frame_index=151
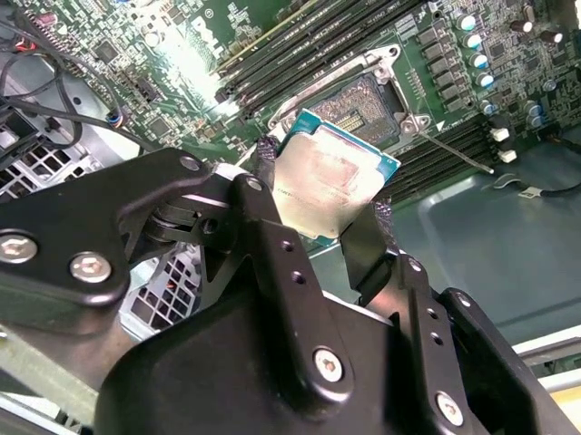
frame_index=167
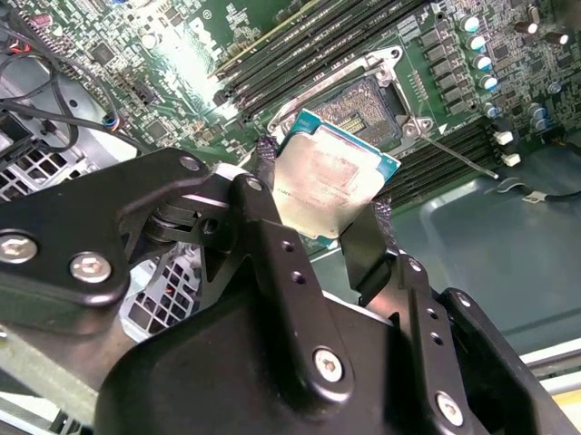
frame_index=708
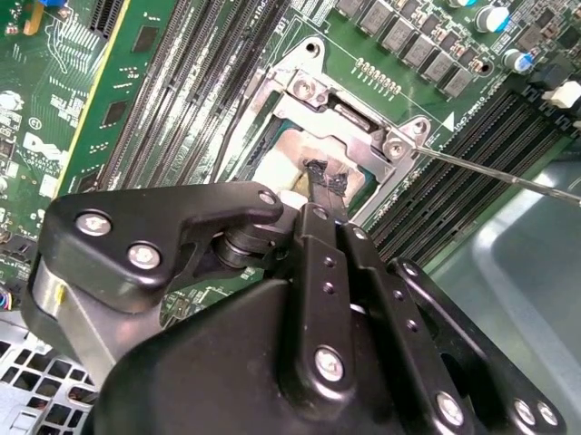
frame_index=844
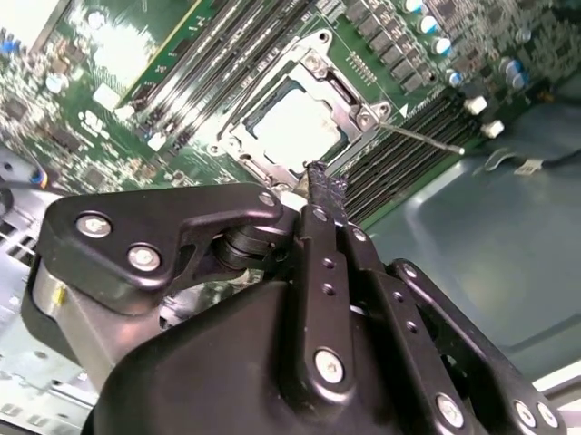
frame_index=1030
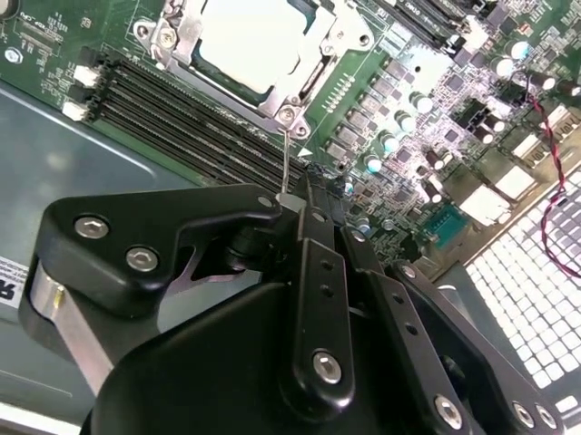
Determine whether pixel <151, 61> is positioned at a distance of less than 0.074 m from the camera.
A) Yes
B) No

B) No

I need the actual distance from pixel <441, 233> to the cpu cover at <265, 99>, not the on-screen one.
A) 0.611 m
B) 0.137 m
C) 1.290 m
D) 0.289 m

B) 0.137 m

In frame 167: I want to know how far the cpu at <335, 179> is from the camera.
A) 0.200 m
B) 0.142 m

B) 0.142 m

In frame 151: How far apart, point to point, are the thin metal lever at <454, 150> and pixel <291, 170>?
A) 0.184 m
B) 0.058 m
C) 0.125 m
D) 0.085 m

A) 0.184 m

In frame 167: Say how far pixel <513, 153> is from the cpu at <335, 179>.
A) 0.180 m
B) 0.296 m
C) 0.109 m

A) 0.180 m

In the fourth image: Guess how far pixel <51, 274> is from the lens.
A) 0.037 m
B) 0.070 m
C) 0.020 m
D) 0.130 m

B) 0.070 m

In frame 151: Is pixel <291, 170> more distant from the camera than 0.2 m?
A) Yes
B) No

B) No

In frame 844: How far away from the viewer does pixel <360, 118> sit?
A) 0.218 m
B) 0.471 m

A) 0.218 m

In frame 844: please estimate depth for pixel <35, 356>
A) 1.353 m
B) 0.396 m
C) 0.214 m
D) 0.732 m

C) 0.214 m

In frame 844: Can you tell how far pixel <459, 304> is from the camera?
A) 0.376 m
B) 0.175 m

B) 0.175 m

